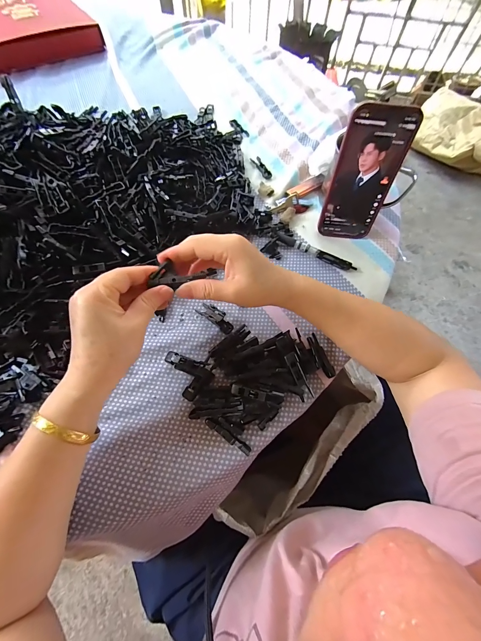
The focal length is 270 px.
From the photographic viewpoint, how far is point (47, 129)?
1.234 ft

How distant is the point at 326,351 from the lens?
33.4 centimetres

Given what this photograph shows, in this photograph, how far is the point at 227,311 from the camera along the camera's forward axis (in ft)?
1.14

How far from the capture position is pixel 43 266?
1.034 feet

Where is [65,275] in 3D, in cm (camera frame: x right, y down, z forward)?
(-21.0, -5.4, 32.5)

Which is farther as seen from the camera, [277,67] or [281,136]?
[277,67]

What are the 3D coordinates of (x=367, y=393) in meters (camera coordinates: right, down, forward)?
(0.216, 0.124, 0.459)

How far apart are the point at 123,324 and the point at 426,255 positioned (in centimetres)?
170.8

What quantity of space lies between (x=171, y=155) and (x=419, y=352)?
1.469 ft

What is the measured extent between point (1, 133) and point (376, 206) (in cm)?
50.5

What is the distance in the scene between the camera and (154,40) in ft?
2.19

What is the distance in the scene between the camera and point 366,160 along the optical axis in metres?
0.33

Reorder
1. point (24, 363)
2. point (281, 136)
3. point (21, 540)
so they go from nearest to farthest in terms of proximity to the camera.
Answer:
point (21, 540) < point (24, 363) < point (281, 136)

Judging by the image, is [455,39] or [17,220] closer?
[17,220]

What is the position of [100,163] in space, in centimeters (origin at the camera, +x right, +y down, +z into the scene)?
(-20.1, -22.5, 38.8)

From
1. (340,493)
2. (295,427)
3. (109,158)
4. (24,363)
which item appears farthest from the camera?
(295,427)

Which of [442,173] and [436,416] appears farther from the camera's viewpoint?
[442,173]

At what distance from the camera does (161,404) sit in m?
0.30

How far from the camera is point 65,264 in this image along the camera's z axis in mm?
322

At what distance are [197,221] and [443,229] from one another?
174.3 centimetres

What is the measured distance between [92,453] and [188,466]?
99 millimetres

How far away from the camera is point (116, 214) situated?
343mm

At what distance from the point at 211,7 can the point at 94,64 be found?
1.77 metres
